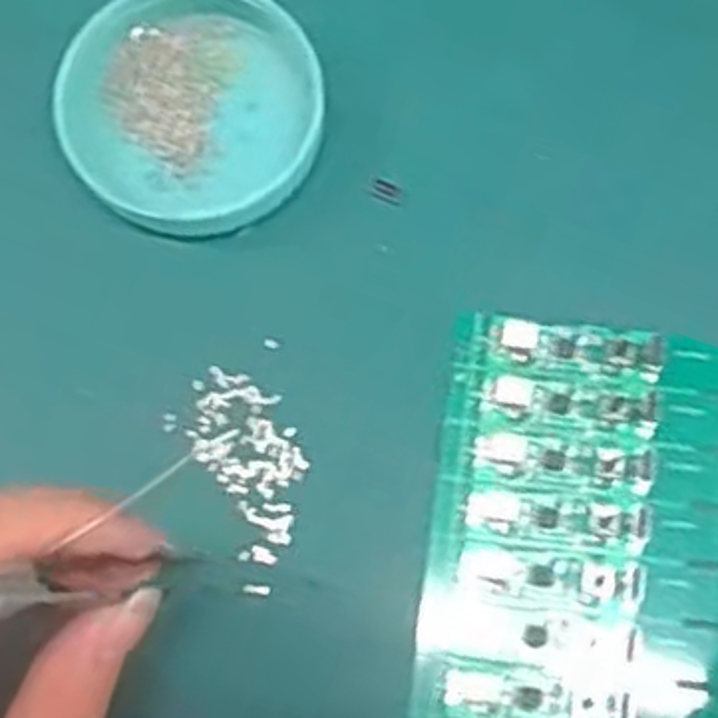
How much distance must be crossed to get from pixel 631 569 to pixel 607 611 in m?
0.011

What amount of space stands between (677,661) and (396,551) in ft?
0.232

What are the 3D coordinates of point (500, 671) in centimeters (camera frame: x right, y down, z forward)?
(3.3, 7.3, 29.8)

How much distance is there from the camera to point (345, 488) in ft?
1.026

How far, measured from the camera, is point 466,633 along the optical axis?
301 mm

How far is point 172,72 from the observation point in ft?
1.124

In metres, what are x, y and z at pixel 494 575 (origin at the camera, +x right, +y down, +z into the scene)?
(0.032, 0.052, 0.304)

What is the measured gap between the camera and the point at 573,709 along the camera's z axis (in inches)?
11.51

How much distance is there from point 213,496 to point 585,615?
9.3 centimetres

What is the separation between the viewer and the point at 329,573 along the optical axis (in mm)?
308

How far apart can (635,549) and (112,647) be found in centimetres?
12.2

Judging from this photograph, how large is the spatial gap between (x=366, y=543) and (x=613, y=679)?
0.217 feet

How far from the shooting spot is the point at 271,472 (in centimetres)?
31.5

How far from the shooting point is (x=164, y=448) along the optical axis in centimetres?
31.7

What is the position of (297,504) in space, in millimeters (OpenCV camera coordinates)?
(-15, 35, 313)

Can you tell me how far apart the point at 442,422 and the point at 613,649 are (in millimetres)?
68

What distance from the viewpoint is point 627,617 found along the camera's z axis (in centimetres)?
29.7

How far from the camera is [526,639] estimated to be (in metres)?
0.299
